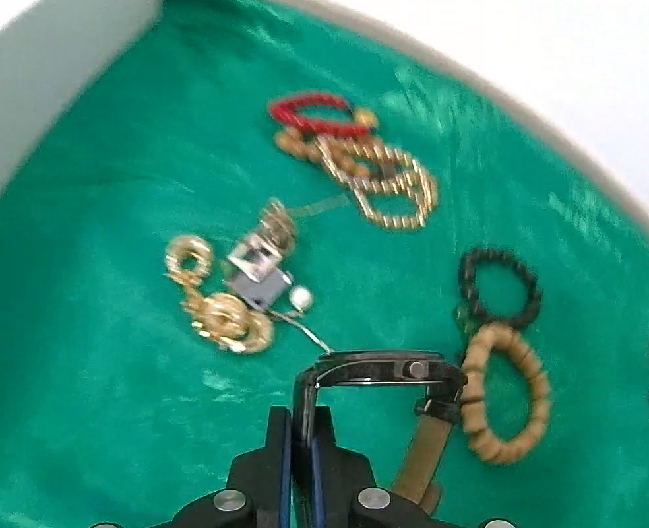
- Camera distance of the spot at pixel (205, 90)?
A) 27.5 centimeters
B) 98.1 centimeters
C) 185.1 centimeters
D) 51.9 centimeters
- A
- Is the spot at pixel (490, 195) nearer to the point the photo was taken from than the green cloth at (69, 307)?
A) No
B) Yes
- A
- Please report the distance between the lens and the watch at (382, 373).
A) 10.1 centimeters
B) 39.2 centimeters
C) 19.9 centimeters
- A
